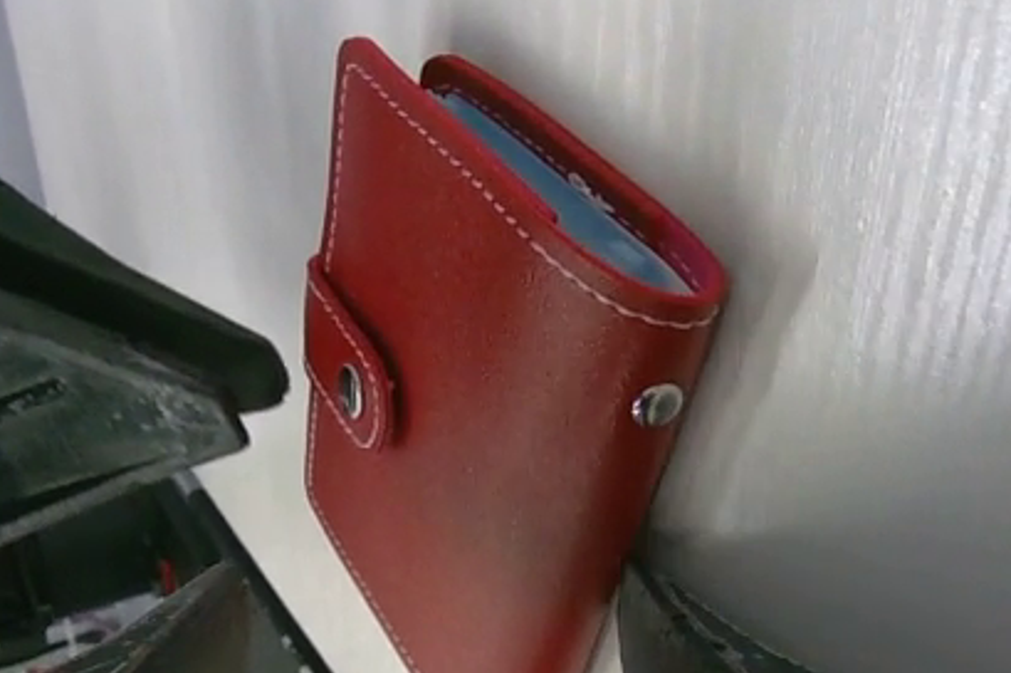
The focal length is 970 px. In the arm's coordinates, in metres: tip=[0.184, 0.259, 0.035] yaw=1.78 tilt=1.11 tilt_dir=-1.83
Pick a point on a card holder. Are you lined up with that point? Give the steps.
Card holder: at (503, 382)
Spot straight below the gripper: (494, 568)
Error right in the image ~ 0.002 m
Error up in the image ~ 0.032 m
Image right, in the arm's axes = (cos(yaw), sin(yaw)) = (cos(1.78), sin(1.78)) = (-0.208, 0.978)
Image up, in the arm's axes = (-sin(yaw), cos(yaw)) = (-0.978, -0.208)
Move = error right * image right + error up * image up = 0.002 * (-0.208, 0.978) + 0.032 * (-0.978, -0.208) = (-0.032, -0.005) m
New position = tip + move = (0.184, 0.259) + (-0.032, -0.005) = (0.152, 0.254) m
Distance to move = sqrt((-0.032)**2 + (-0.005)**2) = 0.032 m
Lined up (within 0.02 m)? 0.032 >= 0.02, so no
